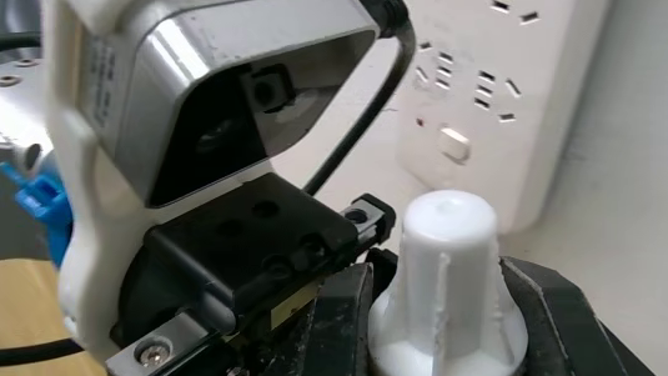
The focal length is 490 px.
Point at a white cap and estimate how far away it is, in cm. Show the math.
Location: (448, 336)
Endpoints: (370, 327), (525, 327)
Size in pixels = 525 − 370 = 155 px
Actual size ≈ 2.4 cm
Depth = focal length × actual size / size in pixels = 490 × 2.4 / 155 = 7.6 cm
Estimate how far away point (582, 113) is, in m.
0.220
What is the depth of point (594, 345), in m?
0.067
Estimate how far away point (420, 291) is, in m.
0.070
